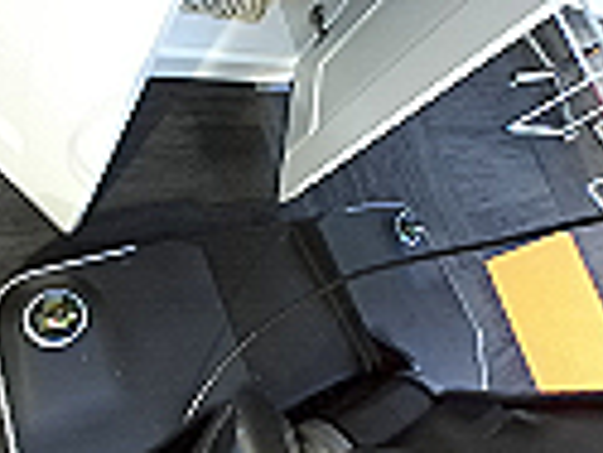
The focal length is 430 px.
For the spot at pixel (x=508, y=286) versus the spot at pixel (x=315, y=142), the deeper object is the spot at pixel (x=508, y=286).
For the spot at pixel (x=69, y=50) versus the spot at pixel (x=60, y=166), the deeper object is the spot at pixel (x=60, y=166).
For the spot at pixel (x=537, y=214) versus the spot at pixel (x=94, y=387), the deeper object is the spot at pixel (x=537, y=214).
As the crow flies, the spot at pixel (x=94, y=387) to the spot at pixel (x=537, y=214) is 166.7 centimeters.
